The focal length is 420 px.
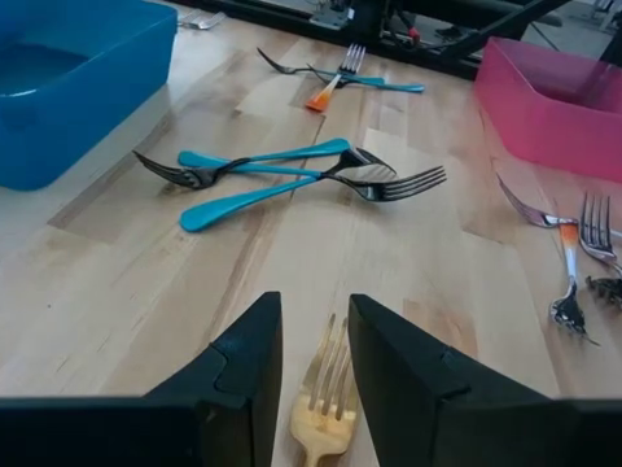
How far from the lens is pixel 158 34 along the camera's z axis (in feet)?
1.208

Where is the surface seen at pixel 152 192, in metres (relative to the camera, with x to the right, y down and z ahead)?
(-0.111, -0.029, 0.285)

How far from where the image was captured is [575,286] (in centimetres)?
31.0

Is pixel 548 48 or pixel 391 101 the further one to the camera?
pixel 548 48

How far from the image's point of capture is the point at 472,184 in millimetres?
400

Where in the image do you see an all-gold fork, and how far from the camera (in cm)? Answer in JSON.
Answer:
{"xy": [323, 388], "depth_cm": 20.1}

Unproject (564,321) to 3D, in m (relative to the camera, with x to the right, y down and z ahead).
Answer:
(0.160, 0.055, 0.276)

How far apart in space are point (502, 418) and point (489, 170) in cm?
42.2

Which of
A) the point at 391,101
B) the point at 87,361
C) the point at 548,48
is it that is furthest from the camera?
the point at 548,48

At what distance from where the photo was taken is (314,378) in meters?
0.204

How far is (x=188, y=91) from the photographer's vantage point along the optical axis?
427 millimetres

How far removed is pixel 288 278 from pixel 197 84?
28.7cm

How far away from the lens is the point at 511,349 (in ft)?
0.819

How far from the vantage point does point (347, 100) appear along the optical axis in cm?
49.8

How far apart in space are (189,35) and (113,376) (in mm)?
514

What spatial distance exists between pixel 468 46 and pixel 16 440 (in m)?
0.752

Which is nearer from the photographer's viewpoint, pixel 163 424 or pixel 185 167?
pixel 163 424

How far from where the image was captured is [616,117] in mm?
429
